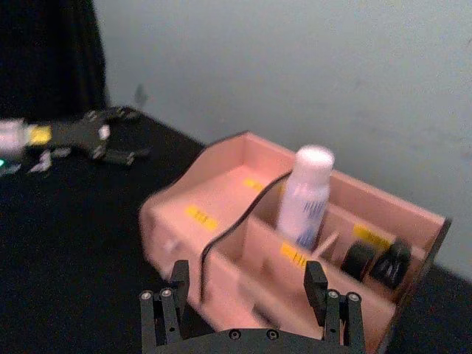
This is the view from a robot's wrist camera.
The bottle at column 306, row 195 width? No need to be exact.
4 cm.
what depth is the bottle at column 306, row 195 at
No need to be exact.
27 cm.
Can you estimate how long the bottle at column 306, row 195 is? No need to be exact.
10 cm.
